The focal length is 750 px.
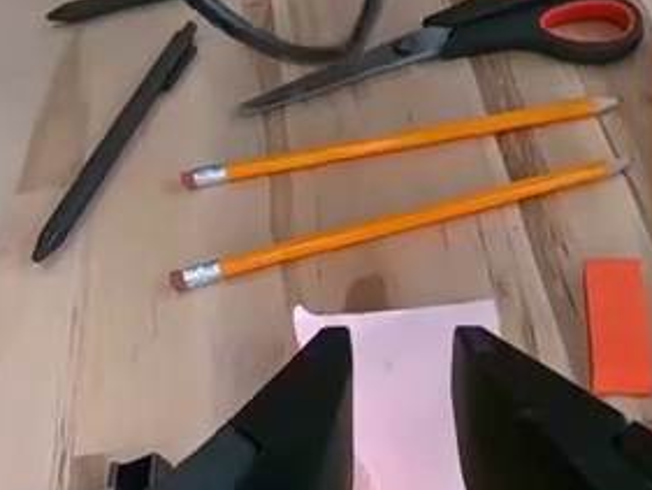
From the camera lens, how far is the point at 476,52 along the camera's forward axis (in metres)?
0.34

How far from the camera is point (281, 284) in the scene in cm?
29.3

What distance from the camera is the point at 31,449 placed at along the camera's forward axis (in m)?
0.27

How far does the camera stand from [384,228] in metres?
0.29

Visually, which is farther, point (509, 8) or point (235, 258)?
point (509, 8)

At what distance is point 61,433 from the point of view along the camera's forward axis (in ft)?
0.89

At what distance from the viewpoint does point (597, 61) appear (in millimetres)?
329

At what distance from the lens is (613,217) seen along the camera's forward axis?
0.944 ft

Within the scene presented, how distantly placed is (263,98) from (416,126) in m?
0.07

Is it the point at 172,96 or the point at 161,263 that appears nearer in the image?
the point at 161,263

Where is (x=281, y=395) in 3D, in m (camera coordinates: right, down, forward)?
(-0.005, 0.016, 0.082)

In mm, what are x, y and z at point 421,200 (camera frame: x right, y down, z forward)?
(39, -18, 306)

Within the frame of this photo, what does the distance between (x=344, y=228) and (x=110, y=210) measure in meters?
0.10

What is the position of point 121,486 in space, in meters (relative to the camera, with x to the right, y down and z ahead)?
(-0.067, 0.079, 0.250)

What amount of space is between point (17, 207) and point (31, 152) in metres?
0.03

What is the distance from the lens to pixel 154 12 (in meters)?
0.40

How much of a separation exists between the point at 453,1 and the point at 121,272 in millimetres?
207

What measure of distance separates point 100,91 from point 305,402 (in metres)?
0.32

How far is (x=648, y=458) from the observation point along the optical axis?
0.218 feet

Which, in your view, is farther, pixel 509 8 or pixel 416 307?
pixel 509 8

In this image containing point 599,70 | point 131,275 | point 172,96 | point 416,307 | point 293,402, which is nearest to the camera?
point 293,402

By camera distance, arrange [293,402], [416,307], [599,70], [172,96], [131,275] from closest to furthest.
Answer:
[293,402]
[416,307]
[131,275]
[599,70]
[172,96]

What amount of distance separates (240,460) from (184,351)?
221 millimetres
